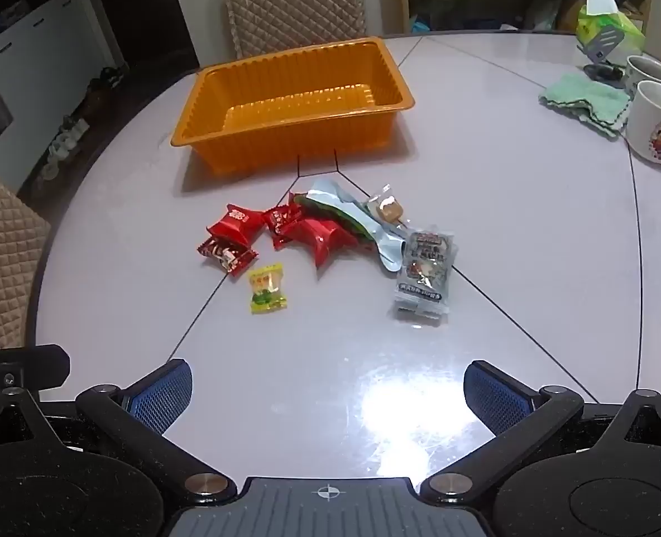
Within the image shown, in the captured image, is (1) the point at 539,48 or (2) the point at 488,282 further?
(1) the point at 539,48

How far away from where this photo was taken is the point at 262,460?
28.3 centimetres

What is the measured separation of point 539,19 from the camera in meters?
1.136

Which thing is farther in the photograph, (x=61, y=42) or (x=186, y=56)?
(x=186, y=56)

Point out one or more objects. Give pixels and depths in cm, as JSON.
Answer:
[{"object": "pale blue-green pouch", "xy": [357, 218], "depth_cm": 36.8}, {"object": "grey sachet", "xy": [422, 277], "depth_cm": 33.4}, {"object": "green cloth", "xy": [589, 104], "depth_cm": 45.1}, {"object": "tissue pack", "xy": [608, 25], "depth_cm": 50.2}, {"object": "orange tray", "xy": [293, 106], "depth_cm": 57.2}, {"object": "yellow candy", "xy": [266, 289], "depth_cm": 36.1}]

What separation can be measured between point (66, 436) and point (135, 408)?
0.065 ft

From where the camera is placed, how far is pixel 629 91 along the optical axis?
477 millimetres

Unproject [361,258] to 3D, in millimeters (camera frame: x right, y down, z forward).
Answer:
(29, -9, 385)

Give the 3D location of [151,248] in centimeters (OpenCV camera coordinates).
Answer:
(-19.9, -2.2, 43.6)

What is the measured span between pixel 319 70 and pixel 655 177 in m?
0.490

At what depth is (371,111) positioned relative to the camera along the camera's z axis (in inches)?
16.47

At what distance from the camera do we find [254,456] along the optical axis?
0.285m

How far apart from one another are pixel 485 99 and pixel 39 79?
2638mm

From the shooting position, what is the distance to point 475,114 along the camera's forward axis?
1.671 ft

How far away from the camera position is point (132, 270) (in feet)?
1.372

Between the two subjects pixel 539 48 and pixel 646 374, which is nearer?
pixel 646 374

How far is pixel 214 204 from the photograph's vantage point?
18.25 inches

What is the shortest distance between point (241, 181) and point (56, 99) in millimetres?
2556
